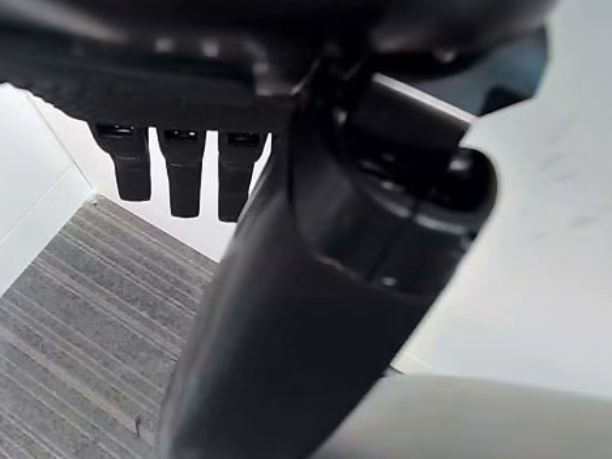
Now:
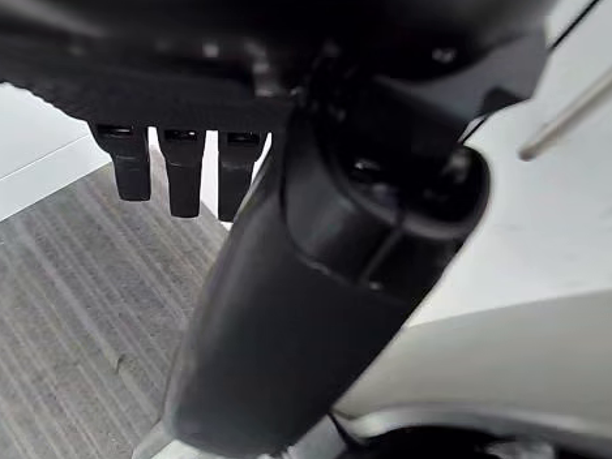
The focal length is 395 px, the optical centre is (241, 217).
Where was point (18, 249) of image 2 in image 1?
[1, 348]
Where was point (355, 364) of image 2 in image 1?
on the gripper
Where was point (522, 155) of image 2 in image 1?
hidden
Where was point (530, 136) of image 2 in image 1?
hidden
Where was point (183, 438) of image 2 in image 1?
on the gripper
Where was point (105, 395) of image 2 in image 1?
out of view
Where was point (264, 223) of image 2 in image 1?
on the gripper
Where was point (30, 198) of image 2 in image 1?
out of view
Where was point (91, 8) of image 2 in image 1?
on the gripper
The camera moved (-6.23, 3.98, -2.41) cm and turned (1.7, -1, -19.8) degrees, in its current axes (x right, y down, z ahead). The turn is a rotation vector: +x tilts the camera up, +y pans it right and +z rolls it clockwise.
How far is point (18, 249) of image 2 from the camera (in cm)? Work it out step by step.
In image 1: (1, 348)
Lens distortion: small
Corrected for the turn = (1, 348) rotated by (-1.7, 1, 19.8) degrees = (-23, 271)
Parallax in x = -23 - 18 = -41 px
Pixels from centre = -23 - 241 = -264 px
Depth = (focal length · move right - pixels from centre · move ahead) / parallax = (395 · (-6.23) - (-264) · (-2.41)) / (-41) = (-2460.85 - 636.24) / (-41) = -3097.09 / (-41) = 75.5 cm
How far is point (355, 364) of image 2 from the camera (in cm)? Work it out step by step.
In image 1: it moves with the camera, so can't triangulate
Estimated depth ≈ 6.8 cm
